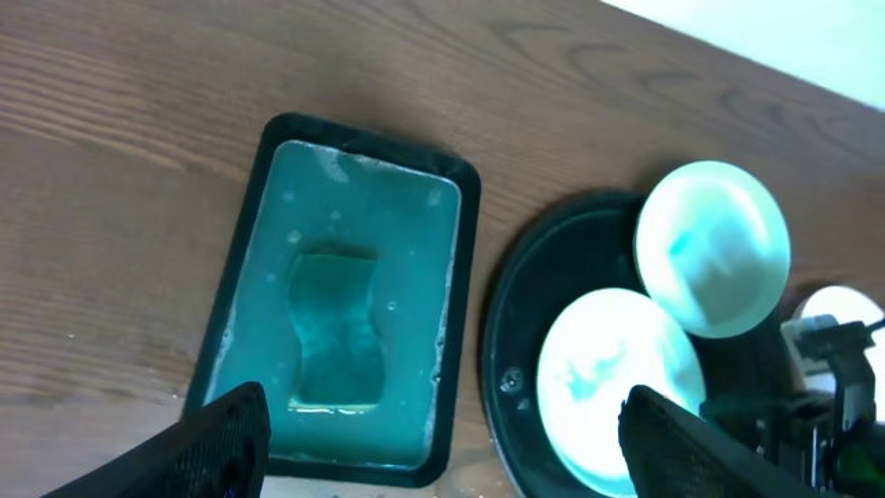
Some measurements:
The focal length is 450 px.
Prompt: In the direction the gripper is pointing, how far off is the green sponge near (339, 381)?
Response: 0.190 m or so.

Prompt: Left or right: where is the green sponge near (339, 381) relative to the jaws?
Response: I'd say left.

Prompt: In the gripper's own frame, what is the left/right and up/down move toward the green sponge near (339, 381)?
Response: Move 0.080 m left and 0.166 m down.

